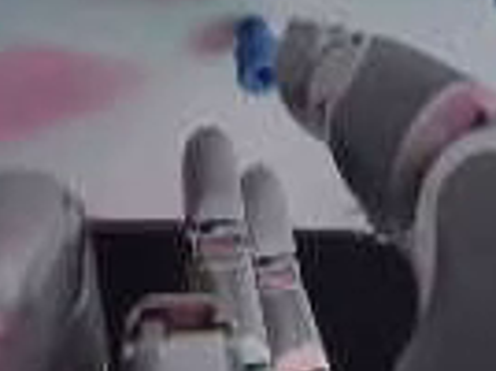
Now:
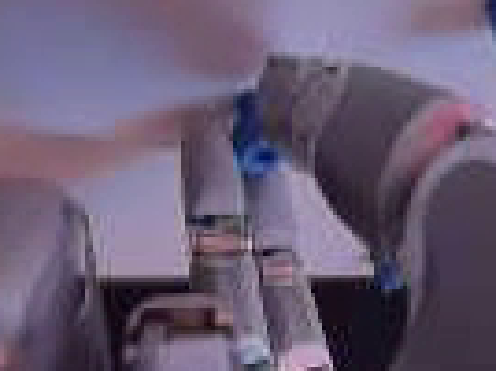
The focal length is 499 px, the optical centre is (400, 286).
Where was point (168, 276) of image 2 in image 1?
[168, 223]
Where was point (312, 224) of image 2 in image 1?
[309, 170]
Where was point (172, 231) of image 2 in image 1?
[172, 172]
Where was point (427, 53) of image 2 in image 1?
out of view
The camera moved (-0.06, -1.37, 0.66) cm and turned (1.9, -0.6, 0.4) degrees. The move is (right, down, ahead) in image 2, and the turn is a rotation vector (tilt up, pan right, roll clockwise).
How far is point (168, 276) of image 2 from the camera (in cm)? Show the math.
In image 1: (168, 223)
Lens distortion: too large to triangulate
Depth ≈ 23.1 cm
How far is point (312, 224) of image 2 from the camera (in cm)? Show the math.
In image 1: (309, 170)
Lens distortion: too large to triangulate
Depth ≈ 24.0 cm
